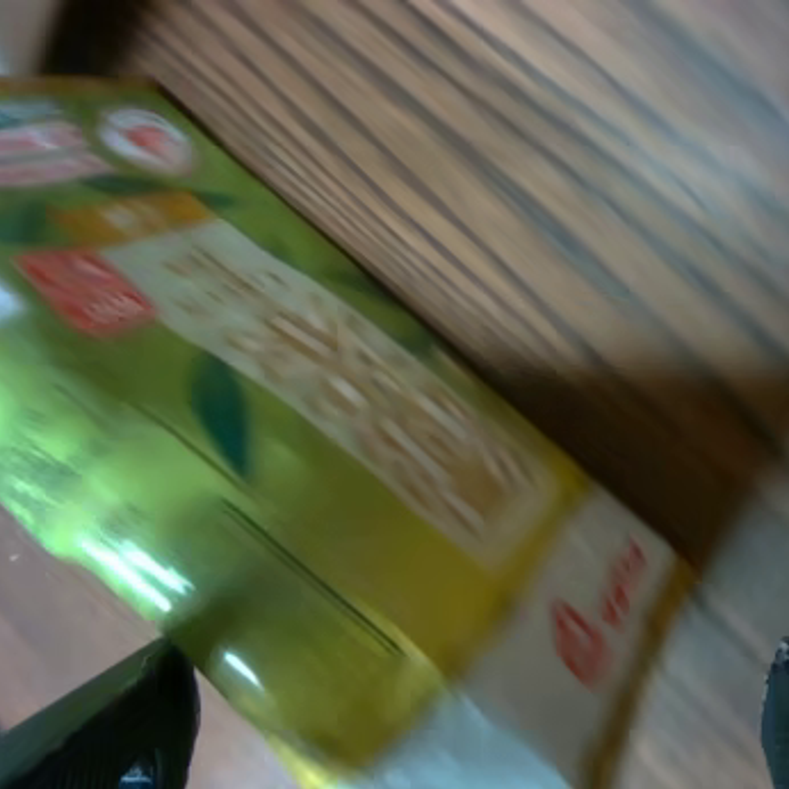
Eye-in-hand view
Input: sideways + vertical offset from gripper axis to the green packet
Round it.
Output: 3 cm to the left and 3 cm up, roughly.
